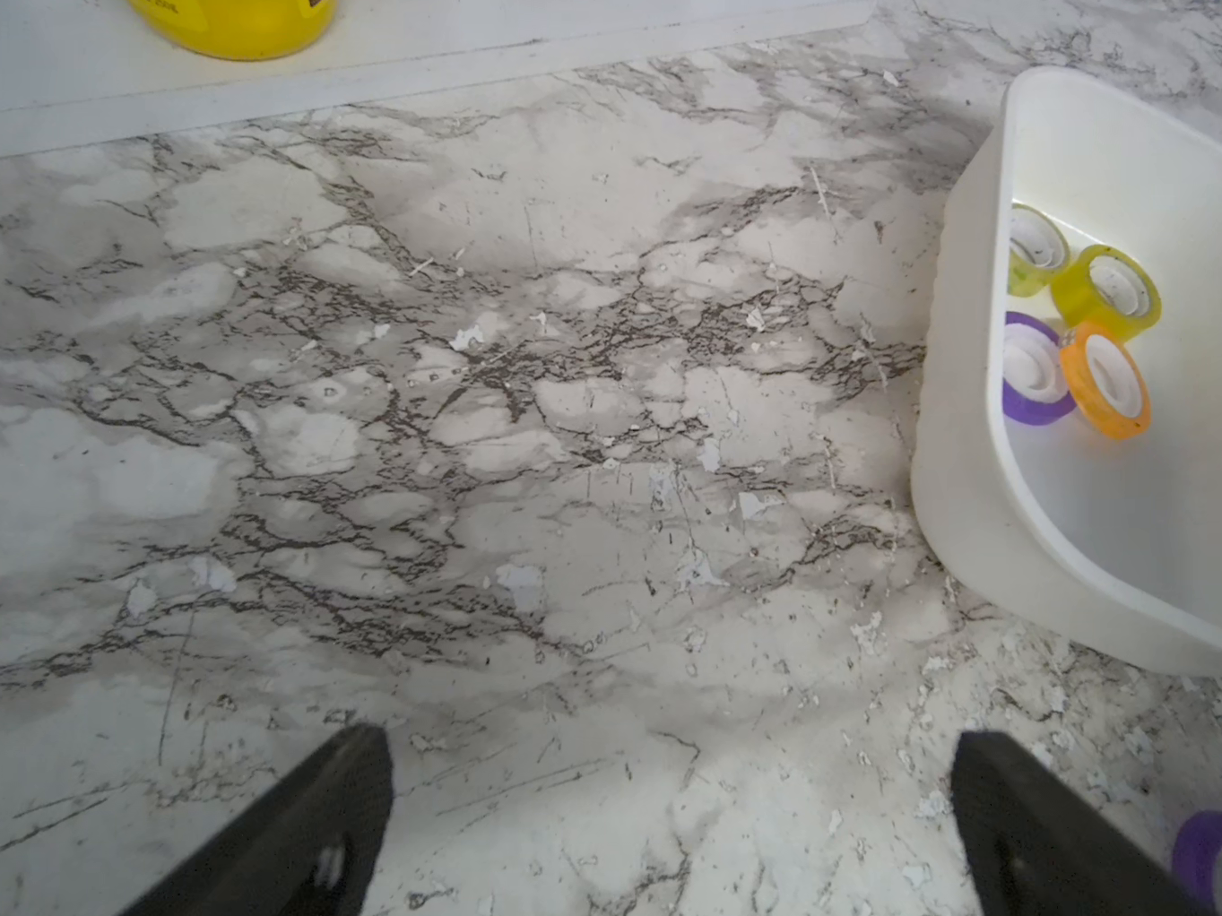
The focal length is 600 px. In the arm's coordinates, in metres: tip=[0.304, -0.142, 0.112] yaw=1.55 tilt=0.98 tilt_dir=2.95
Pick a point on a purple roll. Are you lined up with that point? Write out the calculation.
Purple roll: pixel (1035, 385)
Where the gripper would land if lowered vertically: (588, 760)
Gap right in the image ≈ 0.190 m
Gap up in the image ≈ 0.140 m
Image right, in the arm's axes = (cos(yaw), sin(yaw)) = (cos(1.55), sin(1.55)) = (0.021, 1.000)
Image up, in the arm's axes = (-sin(yaw), cos(yaw)) = (-1.000, 0.021)
Move = gap right * image right + gap up * image up = 0.190 * (0.021, 1.000) + 0.140 * (-1.000, 0.021) = (-0.136, 0.193) m
New position = tip + move = (0.304, -0.142) + (-0.136, 0.193) = (0.168, 0.051) m
Distance to move = sqrt((-0.136)^2 + 0.193^2) = 0.236 m
Lined up (within 0.02 m)? 0.236 >= 0.02, so no
